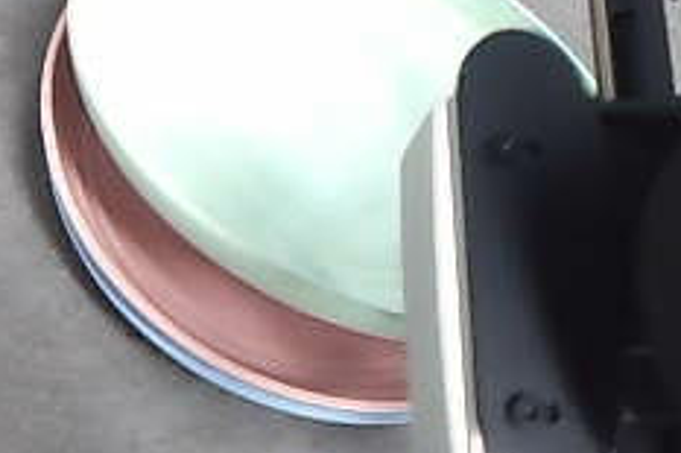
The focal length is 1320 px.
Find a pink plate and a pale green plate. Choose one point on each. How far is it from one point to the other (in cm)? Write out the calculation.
Pink plate: pixel (255, 346), depth ≈ 41.5 cm
Pale green plate: pixel (267, 39), depth ≈ 46.7 cm
Gap in the image plane ≈ 9.6 cm
Depth gap = 46.7 − 41.5 = 5.2 cm
Straight-line distance = √(gap in the image plane² + depth gap²) = √(9.6² + 5.2²) = 10.9 cm
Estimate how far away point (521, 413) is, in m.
0.22
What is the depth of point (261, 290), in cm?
40.3
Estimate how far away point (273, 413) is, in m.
0.42
